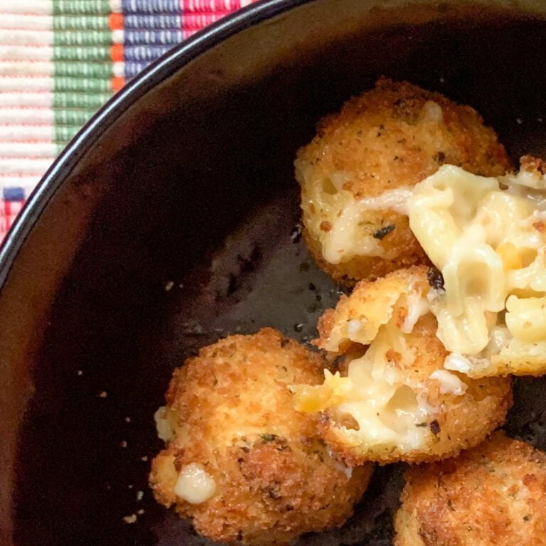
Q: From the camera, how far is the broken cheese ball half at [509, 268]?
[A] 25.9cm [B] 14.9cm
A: [A]
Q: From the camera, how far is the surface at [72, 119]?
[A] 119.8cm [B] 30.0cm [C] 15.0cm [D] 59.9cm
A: [B]
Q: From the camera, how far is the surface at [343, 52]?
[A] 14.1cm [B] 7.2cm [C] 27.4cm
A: [C]
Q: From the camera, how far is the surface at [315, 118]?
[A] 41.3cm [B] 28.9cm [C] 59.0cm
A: [B]
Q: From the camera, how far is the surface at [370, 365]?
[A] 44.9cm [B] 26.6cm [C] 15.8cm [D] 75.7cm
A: [B]
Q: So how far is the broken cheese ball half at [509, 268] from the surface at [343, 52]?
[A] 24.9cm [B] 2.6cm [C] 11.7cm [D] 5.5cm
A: [D]
